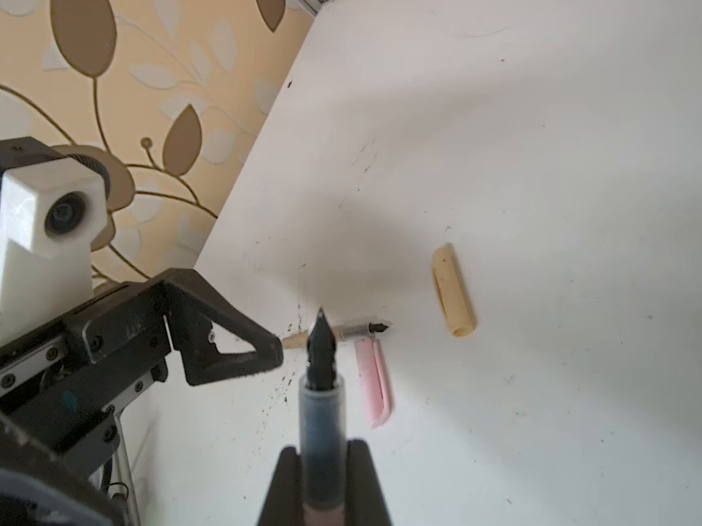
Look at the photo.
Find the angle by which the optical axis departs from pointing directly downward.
51 degrees.
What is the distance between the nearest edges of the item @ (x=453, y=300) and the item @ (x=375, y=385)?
2.3 inches.
